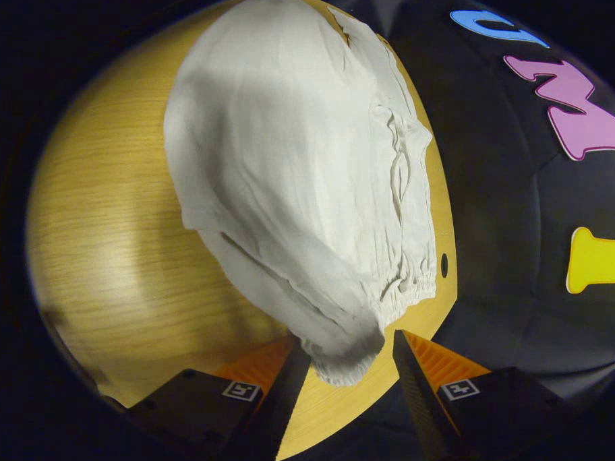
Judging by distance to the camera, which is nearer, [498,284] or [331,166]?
[331,166]

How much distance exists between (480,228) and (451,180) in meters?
0.161

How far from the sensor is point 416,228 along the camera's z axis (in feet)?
0.780

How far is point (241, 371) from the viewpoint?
3.10 inches

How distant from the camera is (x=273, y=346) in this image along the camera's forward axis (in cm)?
10.9

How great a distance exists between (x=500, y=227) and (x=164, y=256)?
574 mm

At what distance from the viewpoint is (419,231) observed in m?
0.242

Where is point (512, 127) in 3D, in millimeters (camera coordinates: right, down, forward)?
(443, -287, 264)

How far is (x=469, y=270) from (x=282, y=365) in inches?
21.83

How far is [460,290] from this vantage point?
458mm

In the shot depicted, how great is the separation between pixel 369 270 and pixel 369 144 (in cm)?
13.2

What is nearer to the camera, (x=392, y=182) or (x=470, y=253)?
(x=392, y=182)

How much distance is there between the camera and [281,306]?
0.107 metres

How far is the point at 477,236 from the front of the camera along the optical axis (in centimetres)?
40.7

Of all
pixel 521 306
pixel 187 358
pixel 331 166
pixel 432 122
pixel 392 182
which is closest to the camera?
pixel 187 358

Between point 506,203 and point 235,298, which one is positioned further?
point 506,203

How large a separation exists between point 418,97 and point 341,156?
0.547 m

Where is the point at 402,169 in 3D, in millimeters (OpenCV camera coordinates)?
(109, -84, 228)

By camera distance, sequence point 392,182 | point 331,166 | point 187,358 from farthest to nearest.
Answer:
point 392,182
point 331,166
point 187,358

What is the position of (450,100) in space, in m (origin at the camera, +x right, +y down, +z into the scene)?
(0.356, -0.412, 0.382)

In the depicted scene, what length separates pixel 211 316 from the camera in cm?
9.6

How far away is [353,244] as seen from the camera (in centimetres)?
15.6

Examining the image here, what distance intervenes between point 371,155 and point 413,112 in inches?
10.93
